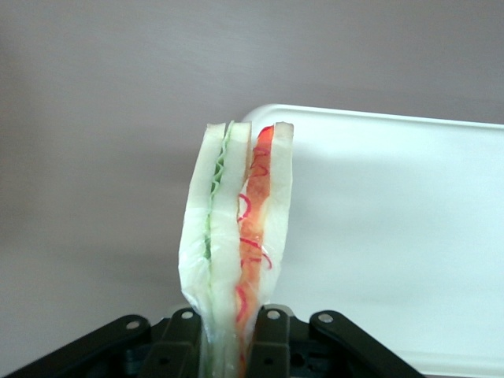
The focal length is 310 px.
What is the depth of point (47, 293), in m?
0.311
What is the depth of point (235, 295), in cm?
11.5
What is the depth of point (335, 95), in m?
0.260
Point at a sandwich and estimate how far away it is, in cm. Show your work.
Pixel: (236, 245)
Edge pixels: (180, 239), (283, 255)
Size in pixels = √((283 − 180)² + (255 − 239)²) = 104 px
Physical size ≈ 4.3 cm
Depth = focal length × physical size / size in pixels = 310 × 4.3 / 104 = 12.8 cm
